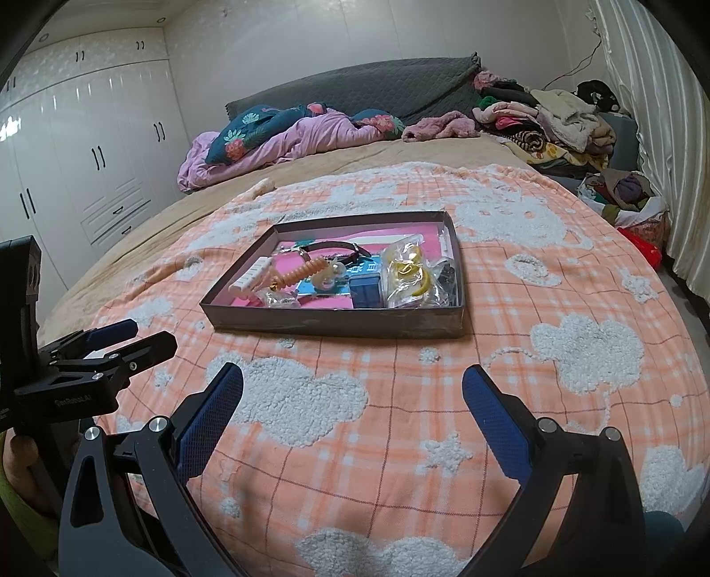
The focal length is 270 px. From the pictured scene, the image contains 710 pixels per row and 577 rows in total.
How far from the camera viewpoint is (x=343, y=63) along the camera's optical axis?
164.8cm

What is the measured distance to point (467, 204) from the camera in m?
0.497

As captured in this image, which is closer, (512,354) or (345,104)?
(512,354)

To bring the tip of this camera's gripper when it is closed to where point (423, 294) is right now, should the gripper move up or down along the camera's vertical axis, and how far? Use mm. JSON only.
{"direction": "up", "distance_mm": 34}

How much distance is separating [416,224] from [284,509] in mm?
407

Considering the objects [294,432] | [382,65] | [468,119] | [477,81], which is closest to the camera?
[294,432]

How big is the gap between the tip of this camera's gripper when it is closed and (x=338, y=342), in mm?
146

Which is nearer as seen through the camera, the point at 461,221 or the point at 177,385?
the point at 177,385

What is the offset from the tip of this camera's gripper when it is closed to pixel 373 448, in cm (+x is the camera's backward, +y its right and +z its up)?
(-5.5, 1.5, -8.3)

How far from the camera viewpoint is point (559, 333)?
0.212 metres

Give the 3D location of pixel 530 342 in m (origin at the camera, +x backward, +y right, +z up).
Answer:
(-0.215, 0.168, -0.049)

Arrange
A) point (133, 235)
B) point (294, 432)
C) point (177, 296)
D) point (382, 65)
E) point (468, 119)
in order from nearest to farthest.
point (294, 432)
point (177, 296)
point (133, 235)
point (468, 119)
point (382, 65)

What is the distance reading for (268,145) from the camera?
4.608 feet

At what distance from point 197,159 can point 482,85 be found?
6.615 feet

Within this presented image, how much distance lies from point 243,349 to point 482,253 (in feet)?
1.084

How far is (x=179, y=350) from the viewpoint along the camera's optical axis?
29.9 cm

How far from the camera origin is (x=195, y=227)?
0.736m

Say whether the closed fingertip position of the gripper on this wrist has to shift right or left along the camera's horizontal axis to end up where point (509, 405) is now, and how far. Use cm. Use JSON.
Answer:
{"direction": "right", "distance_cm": 5.2}

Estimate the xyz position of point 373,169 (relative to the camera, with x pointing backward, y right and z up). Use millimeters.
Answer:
(-815, 67, 394)

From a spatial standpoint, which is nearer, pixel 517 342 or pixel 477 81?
pixel 517 342

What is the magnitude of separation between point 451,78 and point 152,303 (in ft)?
7.168

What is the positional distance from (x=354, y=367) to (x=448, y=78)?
7.036 feet

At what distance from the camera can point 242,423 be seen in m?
0.215

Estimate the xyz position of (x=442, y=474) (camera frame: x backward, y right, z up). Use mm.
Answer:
(-153, 63, -129)

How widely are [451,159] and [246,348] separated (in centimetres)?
89.4

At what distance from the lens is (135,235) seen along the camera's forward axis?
3.330ft

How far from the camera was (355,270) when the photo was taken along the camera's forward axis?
1.202 feet
